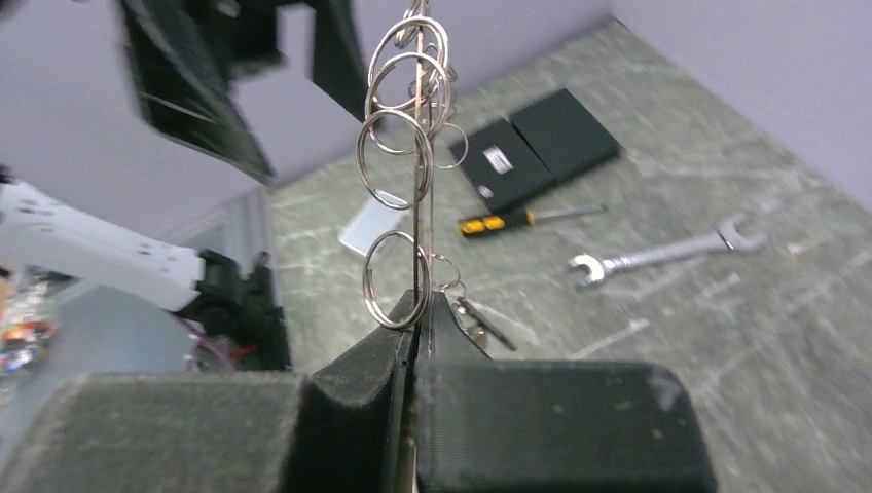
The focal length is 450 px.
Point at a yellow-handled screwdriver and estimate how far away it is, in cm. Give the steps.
Location: (485, 225)
Endpoints: (459, 229), (605, 209)
Apparent size = √((605 − 459)² + (229 − 209)²) = 147 px
True size ≈ 19.7 cm
Depth = focal length × true size / apparent size = 450 × 19.7 / 147 = 60.3 cm
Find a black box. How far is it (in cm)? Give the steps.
Location: (573, 144)
Endpoints: (537, 154), (591, 114)
Apparent size = √((591 − 537)² + (154 − 114)²) = 67 px
True size ≈ 10.2 cm
Depth = focal length × true size / apparent size = 450 × 10.2 / 67 = 68.5 cm
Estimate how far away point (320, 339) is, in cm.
62.0
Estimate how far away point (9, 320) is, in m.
0.81
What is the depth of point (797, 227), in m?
0.51
